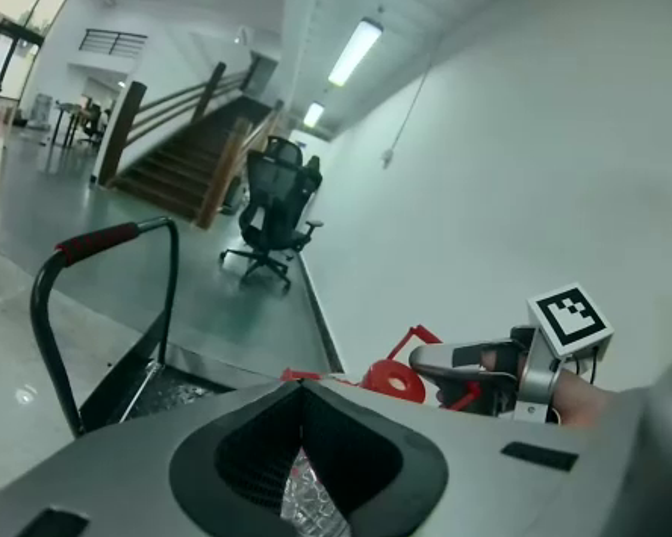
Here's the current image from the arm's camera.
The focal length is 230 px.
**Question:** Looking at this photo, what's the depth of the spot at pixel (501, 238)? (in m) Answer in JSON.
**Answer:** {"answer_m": 0.724}

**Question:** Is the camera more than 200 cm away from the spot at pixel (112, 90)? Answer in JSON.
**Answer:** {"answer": true}

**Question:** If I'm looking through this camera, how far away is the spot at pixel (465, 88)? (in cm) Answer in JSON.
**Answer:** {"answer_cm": 110.8}

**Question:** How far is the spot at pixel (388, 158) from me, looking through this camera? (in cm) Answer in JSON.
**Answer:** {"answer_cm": 173.0}

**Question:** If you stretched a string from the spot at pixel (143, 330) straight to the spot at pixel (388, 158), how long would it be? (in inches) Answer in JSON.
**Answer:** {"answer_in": 77.0}

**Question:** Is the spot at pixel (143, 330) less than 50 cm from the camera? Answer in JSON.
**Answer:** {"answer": false}

